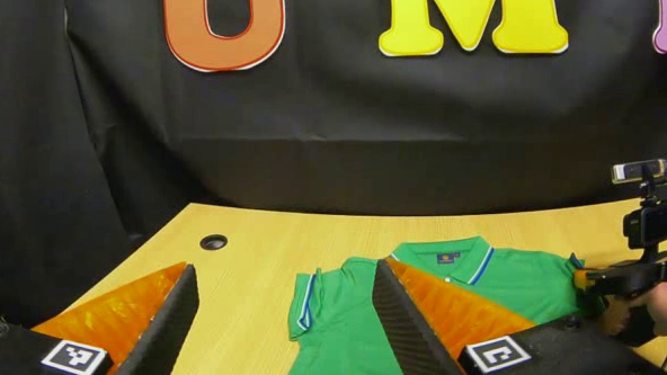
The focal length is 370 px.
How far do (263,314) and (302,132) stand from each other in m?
0.366

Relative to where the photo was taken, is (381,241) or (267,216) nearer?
(381,241)

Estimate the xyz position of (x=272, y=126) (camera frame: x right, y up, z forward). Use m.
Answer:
(-0.113, 0.127, 0.650)

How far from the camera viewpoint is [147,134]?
701 mm

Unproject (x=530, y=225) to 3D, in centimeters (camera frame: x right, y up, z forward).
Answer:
(36.6, -9.7, 60.2)

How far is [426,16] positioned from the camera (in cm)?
51.6

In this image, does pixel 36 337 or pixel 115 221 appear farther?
pixel 115 221

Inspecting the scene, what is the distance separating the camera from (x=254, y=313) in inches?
18.38

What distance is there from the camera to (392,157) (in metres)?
0.639

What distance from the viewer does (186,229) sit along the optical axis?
0.670 meters

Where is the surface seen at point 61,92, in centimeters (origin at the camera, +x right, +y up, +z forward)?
(-57.3, 20.1, 57.6)

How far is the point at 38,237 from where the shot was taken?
586mm

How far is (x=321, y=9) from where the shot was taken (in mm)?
537

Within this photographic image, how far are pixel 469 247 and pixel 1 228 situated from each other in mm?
891

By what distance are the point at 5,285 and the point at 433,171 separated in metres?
0.943

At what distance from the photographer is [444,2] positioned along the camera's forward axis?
499 mm

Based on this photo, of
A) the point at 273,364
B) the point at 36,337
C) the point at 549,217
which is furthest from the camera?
the point at 549,217

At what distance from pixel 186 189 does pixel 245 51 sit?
38.5 centimetres

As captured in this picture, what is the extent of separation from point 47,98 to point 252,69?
0.452 meters

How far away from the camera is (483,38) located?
518mm

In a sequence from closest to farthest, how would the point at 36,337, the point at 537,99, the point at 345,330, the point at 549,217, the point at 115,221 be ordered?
the point at 36,337 → the point at 345,330 → the point at 537,99 → the point at 549,217 → the point at 115,221

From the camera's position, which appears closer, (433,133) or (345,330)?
(345,330)

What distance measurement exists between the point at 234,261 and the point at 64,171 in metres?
0.443
